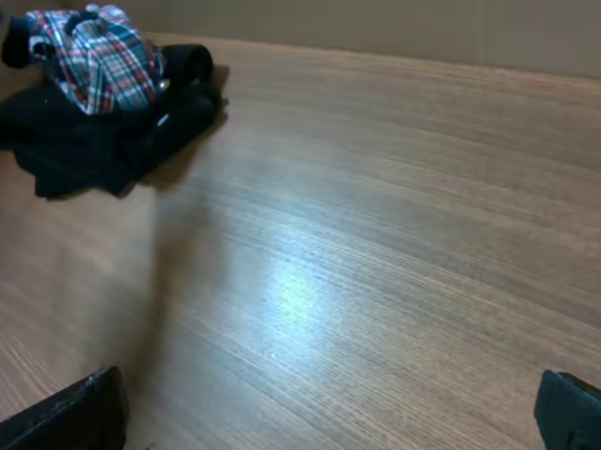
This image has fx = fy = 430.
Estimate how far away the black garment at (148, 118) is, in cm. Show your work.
True size ≈ 29.7 cm
Edges: (16, 157), (220, 97)
Size in pixels = sqrt((220 - 16)^2 + (157 - 97)^2) = 213 px
Depth = focal length * true size / size in pixels = 430 * 29.7 / 213 = 60.0 cm
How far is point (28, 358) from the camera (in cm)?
49.2
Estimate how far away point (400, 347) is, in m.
0.355
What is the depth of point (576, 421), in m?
0.081
